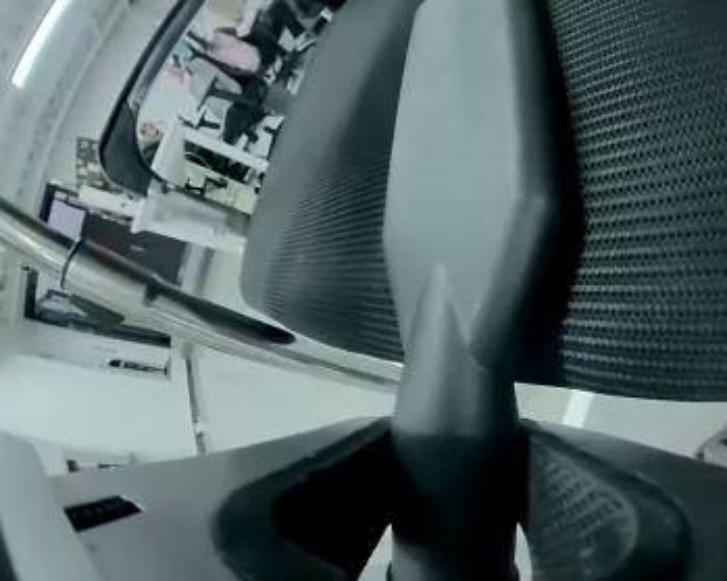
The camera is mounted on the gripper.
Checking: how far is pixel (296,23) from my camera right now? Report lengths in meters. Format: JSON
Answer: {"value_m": 3.147}
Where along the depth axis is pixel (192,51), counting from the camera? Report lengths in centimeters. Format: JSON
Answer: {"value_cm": 172.2}
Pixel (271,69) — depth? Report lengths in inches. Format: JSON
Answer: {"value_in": 134.1}
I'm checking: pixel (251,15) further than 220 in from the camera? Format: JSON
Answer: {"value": false}
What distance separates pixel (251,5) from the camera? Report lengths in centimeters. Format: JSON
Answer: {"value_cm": 294.3}
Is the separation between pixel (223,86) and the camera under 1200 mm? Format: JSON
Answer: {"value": false}
